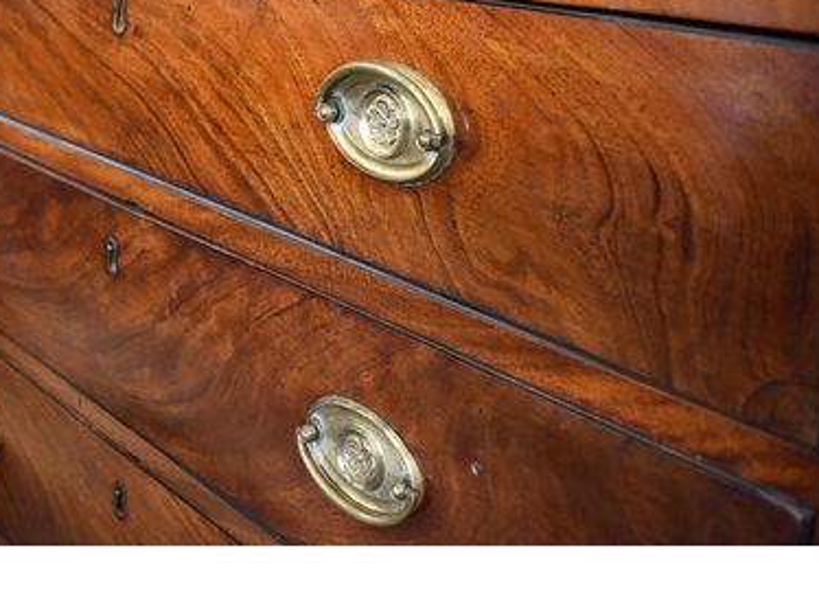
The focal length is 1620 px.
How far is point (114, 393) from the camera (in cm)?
105.6
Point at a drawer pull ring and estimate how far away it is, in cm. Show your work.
Location: (386, 121)
Endpoints: (325, 82), (450, 161)
Size in pixels = sqrt((450 - 325)**2 + (161 - 82)**2) = 148 px
Actual size ~ 7.3 cm
Distance = focal length * actual size / size in pixels = 1620 * 7.3 / 148 = 79.9 cm
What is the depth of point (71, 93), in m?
1.032
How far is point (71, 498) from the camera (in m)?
1.130
